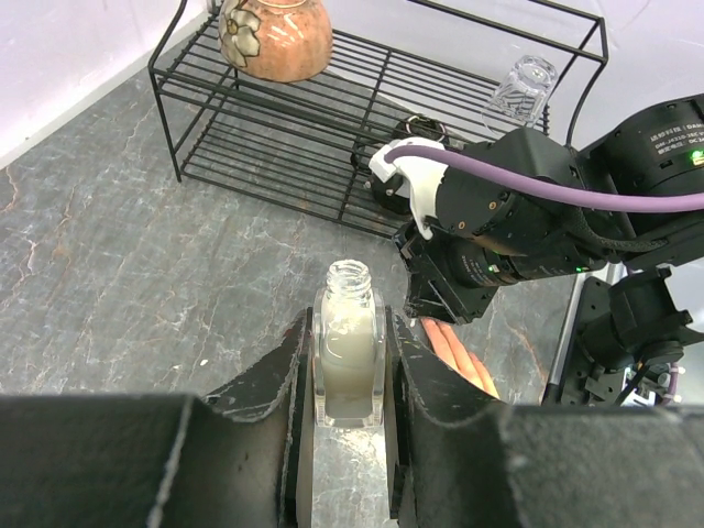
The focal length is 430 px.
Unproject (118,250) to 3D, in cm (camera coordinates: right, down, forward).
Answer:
(-27.9, -1.8, 49.8)

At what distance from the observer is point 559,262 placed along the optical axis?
0.276 metres

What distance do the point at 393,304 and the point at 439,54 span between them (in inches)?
16.21

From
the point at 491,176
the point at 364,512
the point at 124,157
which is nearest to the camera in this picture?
the point at 491,176

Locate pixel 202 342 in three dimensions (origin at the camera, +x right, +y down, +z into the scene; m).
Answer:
(-0.168, 0.083, 0.464)

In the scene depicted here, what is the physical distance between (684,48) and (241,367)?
0.651 m

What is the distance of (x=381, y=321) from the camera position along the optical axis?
0.124 meters

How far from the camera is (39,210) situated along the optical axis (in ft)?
1.657

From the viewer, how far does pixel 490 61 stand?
644mm

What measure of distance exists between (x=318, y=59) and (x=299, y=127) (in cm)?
17.1

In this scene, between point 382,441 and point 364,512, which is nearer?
point 364,512

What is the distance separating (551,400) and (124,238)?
53.7 centimetres

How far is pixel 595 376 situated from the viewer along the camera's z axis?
509 mm

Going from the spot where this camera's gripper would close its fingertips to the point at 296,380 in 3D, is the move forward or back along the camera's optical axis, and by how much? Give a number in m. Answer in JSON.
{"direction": "back", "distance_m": 0.051}

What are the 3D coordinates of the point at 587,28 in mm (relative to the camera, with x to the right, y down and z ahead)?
(300, -310, 557)

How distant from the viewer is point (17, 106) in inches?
21.18

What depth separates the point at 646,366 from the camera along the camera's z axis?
1.586 feet

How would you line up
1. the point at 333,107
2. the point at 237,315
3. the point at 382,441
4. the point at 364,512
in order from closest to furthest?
1. the point at 364,512
2. the point at 382,441
3. the point at 237,315
4. the point at 333,107

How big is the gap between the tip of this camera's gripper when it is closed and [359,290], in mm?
29

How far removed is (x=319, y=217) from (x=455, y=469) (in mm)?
515

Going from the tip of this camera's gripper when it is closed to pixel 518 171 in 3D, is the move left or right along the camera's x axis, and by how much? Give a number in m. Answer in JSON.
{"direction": "right", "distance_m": 0.085}

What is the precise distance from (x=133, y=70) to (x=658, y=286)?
74.5 cm

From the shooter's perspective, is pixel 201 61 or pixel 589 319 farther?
pixel 201 61

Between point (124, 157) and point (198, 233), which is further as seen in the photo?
point (124, 157)

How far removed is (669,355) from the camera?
434 mm

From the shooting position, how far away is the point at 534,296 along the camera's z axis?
1.864ft

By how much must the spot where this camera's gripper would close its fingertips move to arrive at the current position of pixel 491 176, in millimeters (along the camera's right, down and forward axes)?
(71, -65, 74)
